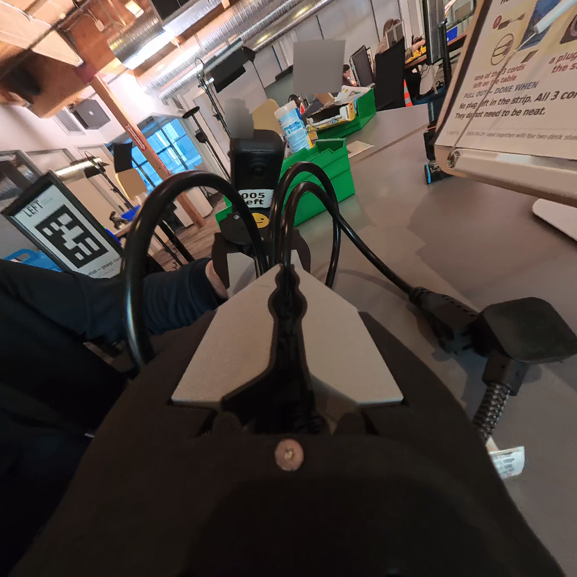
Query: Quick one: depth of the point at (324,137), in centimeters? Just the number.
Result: 109.1
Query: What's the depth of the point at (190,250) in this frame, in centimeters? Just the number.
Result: 406.0
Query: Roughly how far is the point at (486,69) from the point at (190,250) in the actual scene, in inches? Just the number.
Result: 169.0
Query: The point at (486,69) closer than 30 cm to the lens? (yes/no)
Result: yes
